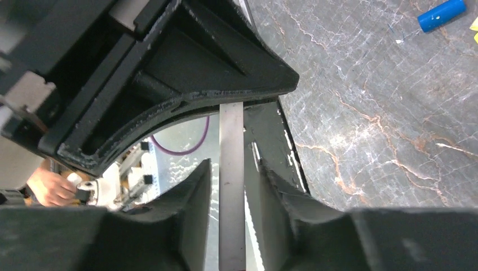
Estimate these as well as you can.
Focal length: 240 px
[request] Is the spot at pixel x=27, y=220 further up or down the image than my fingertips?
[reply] down
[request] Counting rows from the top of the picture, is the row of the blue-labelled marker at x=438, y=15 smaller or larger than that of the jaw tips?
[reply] smaller
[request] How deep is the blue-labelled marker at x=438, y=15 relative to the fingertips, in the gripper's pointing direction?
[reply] 13.7 cm
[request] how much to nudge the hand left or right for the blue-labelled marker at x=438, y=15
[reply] 17.9 cm right
